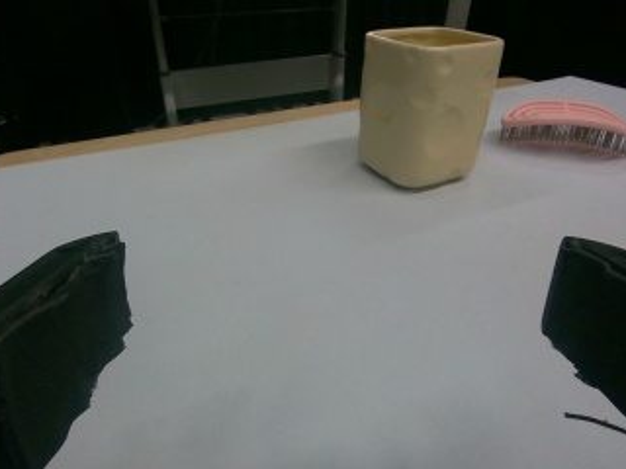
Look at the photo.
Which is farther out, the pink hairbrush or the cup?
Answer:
The pink hairbrush.
